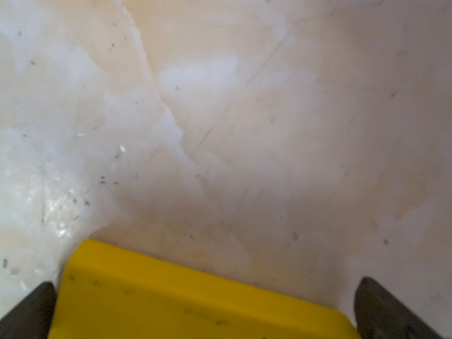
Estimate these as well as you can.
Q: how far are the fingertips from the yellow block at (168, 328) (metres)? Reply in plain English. Measured from the fingertips, the yellow block at (168, 328) is 0.013 metres away.
